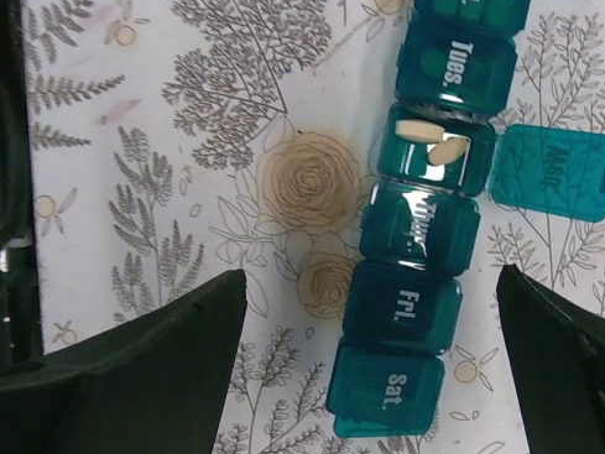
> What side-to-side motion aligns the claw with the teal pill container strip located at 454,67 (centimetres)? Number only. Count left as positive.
-2.8
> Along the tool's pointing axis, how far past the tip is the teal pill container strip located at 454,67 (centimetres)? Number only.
6.6
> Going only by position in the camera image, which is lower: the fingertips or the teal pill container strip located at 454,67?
the fingertips
